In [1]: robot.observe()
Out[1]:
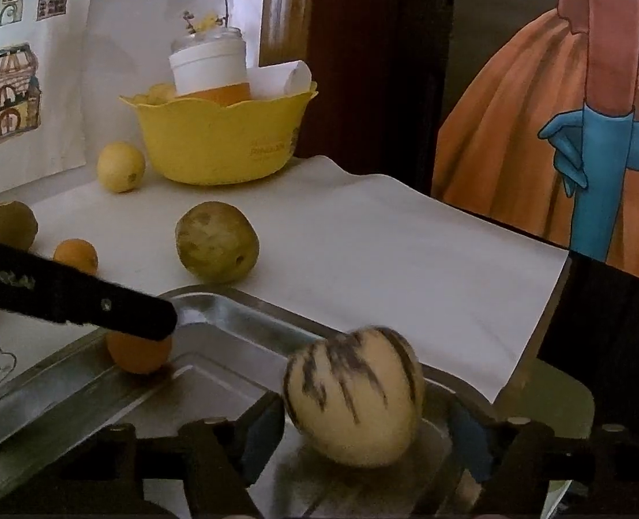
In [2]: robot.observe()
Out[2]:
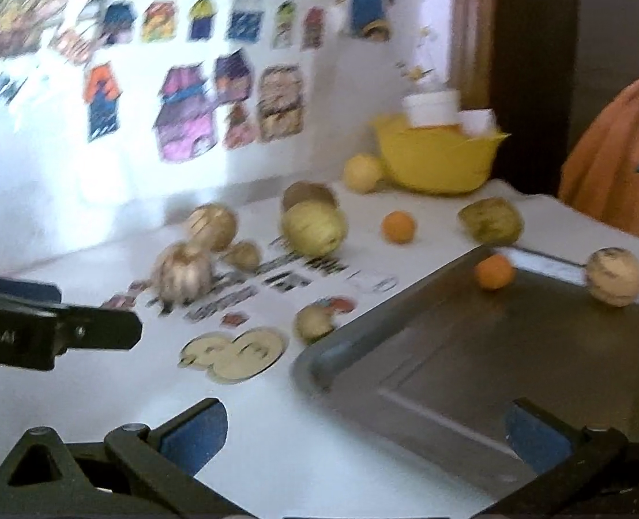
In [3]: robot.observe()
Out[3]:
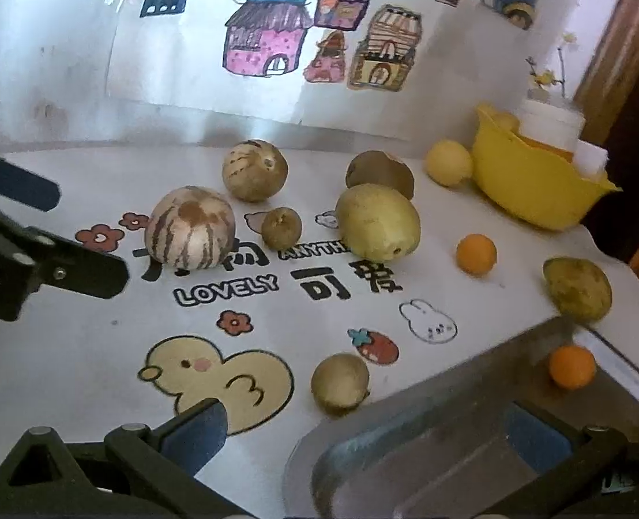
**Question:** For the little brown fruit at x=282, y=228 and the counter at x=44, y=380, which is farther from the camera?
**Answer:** the little brown fruit

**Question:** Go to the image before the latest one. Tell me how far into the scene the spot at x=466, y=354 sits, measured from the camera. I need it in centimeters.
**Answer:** 27 centimeters

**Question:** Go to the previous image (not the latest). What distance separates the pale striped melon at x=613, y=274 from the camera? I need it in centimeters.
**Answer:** 30 centimeters

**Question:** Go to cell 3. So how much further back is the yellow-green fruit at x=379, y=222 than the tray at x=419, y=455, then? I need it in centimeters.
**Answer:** 10 centimeters

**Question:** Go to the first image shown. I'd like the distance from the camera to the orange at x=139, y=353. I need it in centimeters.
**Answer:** 19 centimeters

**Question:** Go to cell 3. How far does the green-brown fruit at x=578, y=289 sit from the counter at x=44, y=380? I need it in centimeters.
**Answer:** 38 centimeters

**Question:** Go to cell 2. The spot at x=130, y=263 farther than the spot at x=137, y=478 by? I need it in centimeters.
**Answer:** 34 centimeters

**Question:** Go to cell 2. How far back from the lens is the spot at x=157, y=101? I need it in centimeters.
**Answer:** 43 centimeters

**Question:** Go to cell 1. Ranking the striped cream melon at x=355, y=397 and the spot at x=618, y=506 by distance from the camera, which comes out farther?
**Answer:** the striped cream melon at x=355, y=397

